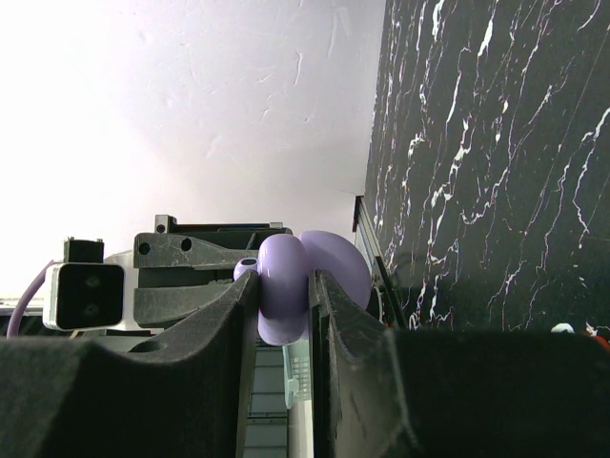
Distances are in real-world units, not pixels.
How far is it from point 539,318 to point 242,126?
63.8cm

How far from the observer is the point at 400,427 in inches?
1.34

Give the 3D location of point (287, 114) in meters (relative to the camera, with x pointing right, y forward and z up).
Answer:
(-0.036, 0.735, 0.230)

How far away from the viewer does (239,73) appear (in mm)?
692

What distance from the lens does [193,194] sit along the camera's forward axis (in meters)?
0.824

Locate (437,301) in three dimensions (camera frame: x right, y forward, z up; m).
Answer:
(0.140, 0.400, -0.073)

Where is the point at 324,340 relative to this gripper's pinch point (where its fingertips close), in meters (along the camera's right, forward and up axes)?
(0.013, -0.056, -0.010)

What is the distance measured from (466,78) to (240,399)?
1.106 ft

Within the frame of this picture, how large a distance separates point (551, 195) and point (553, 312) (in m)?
0.070

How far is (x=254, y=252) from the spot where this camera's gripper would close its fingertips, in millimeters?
46

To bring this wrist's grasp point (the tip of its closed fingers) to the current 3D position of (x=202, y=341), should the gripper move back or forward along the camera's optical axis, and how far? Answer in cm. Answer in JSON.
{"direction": "back", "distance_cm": 7.4}

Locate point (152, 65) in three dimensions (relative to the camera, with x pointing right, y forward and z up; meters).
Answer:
(-0.279, 0.680, 0.305)

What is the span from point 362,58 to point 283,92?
0.516ft

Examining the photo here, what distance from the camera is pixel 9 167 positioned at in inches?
30.35

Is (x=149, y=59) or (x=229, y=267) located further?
(x=149, y=59)

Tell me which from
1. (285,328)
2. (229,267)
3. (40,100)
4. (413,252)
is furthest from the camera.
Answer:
(40,100)

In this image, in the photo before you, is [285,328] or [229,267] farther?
[229,267]

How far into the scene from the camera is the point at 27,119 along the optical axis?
2.364 ft

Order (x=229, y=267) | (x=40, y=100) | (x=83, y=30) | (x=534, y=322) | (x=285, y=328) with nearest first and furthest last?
(x=285, y=328)
(x=229, y=267)
(x=534, y=322)
(x=83, y=30)
(x=40, y=100)

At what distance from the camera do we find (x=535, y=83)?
239 mm

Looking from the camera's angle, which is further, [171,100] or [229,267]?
[171,100]

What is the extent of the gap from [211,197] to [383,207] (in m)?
0.394

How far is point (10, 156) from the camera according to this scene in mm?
757

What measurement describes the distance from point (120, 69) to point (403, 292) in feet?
2.068

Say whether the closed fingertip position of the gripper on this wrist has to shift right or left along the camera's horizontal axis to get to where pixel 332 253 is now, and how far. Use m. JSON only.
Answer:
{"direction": "right", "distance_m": 0.019}

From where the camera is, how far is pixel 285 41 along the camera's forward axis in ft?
2.181

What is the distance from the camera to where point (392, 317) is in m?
0.572
